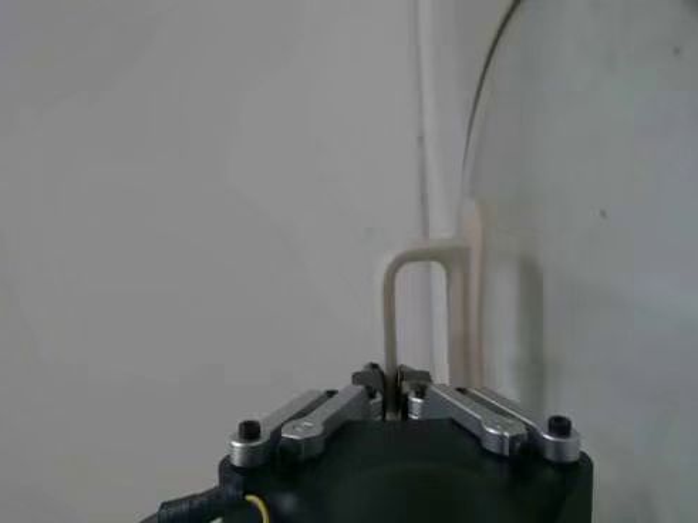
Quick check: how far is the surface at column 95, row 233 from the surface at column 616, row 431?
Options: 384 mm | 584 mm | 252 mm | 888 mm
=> 584 mm
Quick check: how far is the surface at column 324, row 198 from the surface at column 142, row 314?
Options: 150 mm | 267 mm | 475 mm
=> 267 mm
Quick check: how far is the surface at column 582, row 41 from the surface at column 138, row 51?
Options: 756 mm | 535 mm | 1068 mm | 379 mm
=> 535 mm
